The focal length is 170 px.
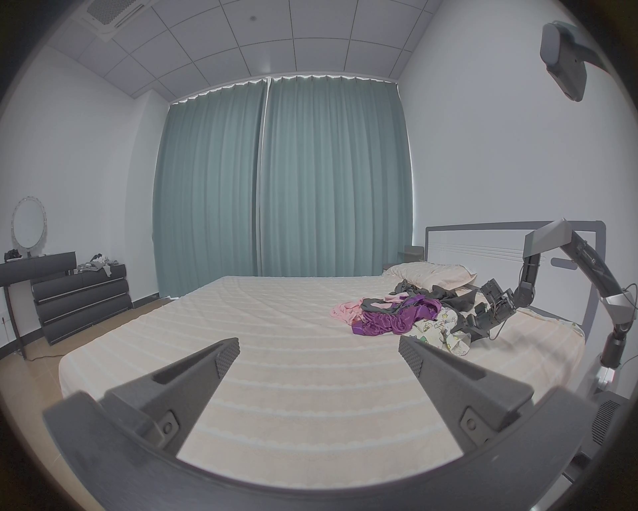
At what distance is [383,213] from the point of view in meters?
1.835

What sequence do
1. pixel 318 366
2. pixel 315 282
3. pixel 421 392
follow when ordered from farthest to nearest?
pixel 315 282 > pixel 318 366 > pixel 421 392

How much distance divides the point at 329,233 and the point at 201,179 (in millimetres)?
1691

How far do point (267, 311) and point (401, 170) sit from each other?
2013 millimetres

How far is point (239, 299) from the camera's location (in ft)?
3.114

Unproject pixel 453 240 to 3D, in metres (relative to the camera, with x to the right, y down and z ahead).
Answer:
(1.085, -0.120, 1.165)

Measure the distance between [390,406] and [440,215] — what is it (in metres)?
1.578

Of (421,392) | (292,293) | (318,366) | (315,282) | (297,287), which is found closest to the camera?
(421,392)

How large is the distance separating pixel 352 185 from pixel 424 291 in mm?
1350

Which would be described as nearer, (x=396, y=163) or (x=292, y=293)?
(x=292, y=293)

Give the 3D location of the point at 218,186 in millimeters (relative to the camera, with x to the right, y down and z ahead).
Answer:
(-1166, -808, 1759)

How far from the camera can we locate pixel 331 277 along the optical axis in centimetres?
150.2

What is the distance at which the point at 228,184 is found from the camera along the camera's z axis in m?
1.758

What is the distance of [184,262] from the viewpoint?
1870 millimetres

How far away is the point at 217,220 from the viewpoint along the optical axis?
1.811 metres

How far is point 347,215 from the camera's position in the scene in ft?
5.968

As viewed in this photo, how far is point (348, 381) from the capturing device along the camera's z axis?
0.372 meters

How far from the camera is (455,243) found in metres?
1.133

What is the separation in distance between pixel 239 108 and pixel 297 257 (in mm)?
2028

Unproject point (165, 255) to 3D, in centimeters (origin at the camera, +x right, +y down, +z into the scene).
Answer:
(-205.9, 0.0, 184.5)

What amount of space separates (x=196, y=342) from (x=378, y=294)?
3.113ft

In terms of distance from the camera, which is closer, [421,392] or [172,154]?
[421,392]

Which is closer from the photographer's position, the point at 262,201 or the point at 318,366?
the point at 318,366
